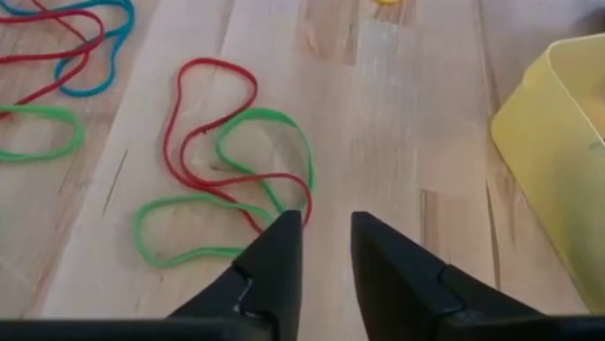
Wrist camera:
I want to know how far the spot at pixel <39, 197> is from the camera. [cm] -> The spot at pixel <39, 197> sits about 20.2 centimeters away.
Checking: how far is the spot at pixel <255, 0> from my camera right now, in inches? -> Estimated at 11.3 inches.
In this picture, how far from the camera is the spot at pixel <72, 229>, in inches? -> I'd say 7.8 inches.
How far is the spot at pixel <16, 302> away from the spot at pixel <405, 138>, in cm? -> It comes to 21.9 centimeters.
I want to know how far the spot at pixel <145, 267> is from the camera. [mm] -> It's 199 millimeters away.
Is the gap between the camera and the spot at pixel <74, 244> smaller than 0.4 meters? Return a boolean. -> true
